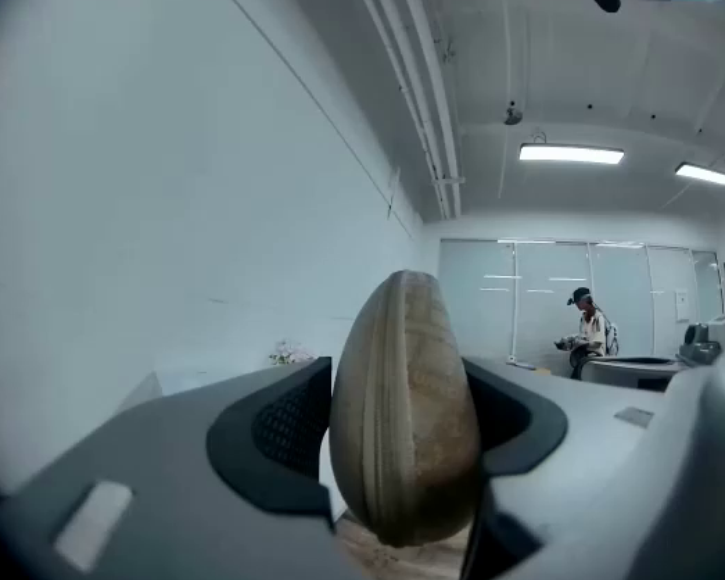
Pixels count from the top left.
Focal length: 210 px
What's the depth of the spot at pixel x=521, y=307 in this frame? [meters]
2.16
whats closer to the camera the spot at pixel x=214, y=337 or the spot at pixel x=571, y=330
spot at pixel x=214, y=337
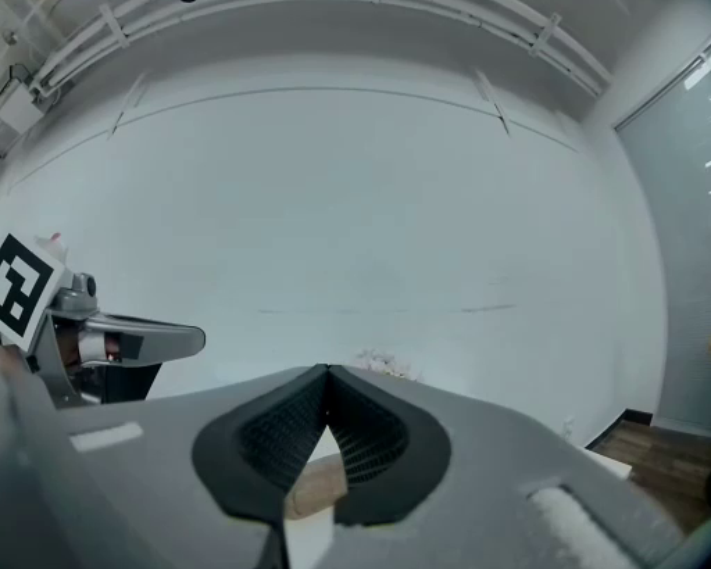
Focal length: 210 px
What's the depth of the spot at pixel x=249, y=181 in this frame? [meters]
0.68
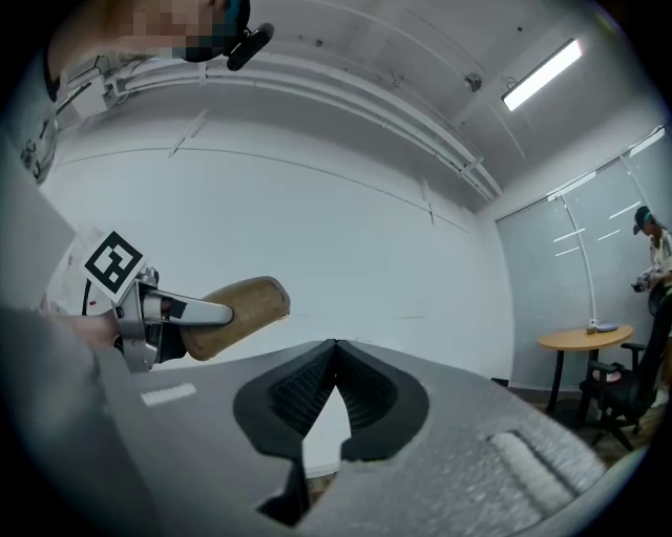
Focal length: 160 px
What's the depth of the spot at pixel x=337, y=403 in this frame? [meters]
0.71
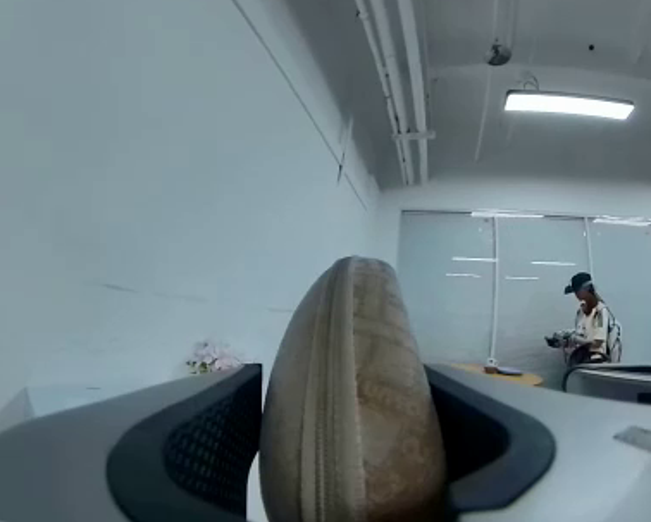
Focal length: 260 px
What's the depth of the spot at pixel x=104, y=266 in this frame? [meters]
0.50
